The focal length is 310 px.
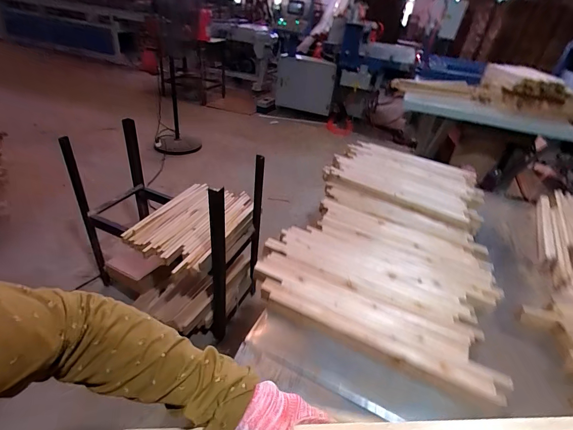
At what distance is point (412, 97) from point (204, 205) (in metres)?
1.384

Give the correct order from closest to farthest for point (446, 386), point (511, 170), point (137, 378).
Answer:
1. point (137, 378)
2. point (446, 386)
3. point (511, 170)

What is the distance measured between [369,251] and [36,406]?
124.2 centimetres

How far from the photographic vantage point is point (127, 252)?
184.1cm

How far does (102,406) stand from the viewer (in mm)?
1099

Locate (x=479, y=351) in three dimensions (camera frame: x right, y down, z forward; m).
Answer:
(0.411, 0.290, 0.649)

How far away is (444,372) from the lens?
593 millimetres

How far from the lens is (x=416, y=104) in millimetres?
1830

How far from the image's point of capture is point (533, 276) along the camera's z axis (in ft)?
3.043

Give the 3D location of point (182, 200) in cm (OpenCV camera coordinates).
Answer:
(-50.8, -7.0, 148.7)

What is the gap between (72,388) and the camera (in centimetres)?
108.5

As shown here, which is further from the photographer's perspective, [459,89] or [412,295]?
[459,89]

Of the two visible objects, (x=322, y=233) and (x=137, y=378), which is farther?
(x=322, y=233)

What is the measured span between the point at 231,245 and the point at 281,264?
577 mm

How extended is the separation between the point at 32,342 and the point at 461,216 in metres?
1.115

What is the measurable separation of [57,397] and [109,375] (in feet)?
3.589

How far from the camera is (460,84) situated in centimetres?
193.8

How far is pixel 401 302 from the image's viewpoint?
73.5 cm

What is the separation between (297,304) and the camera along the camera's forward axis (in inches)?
26.85

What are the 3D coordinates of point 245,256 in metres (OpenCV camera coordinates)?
(-0.210, 0.213, 1.576)

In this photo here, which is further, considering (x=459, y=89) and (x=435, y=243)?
(x=459, y=89)

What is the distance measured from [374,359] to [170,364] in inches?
17.94

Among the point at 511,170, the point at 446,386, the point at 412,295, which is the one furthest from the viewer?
the point at 511,170
